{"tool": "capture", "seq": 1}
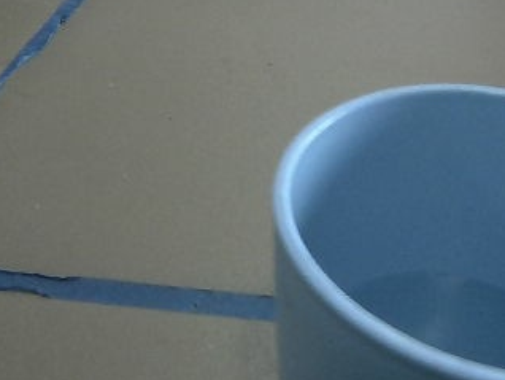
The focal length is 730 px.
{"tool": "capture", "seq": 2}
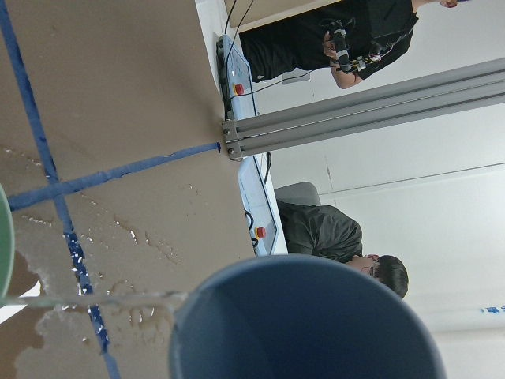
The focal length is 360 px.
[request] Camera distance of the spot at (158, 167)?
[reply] I'd estimate 40.3 cm.
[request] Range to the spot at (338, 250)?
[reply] Roughly 146.8 cm from the viewpoint.
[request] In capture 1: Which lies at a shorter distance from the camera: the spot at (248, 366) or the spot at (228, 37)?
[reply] The spot at (248, 366).
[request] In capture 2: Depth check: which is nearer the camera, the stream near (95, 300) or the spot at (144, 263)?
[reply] The stream near (95, 300) is nearer.
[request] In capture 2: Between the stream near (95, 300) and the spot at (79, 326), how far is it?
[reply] Around 2.3 cm, point to point.
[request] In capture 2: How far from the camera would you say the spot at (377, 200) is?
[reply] The spot at (377, 200) sits about 245.6 cm away.
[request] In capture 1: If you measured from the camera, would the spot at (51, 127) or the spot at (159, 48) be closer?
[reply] That's the spot at (51, 127).
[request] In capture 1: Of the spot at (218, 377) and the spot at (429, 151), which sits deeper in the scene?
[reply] The spot at (218, 377).
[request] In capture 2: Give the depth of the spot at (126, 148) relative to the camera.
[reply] Maybe 35.5 cm.
